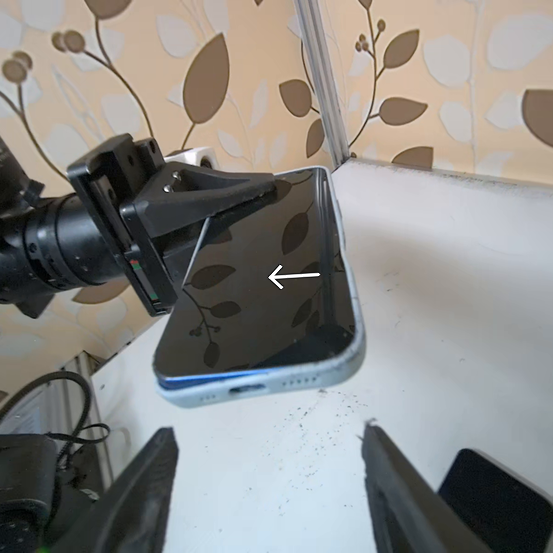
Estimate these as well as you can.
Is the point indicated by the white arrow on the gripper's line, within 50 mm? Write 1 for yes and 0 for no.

1

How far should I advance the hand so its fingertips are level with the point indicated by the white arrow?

51 mm

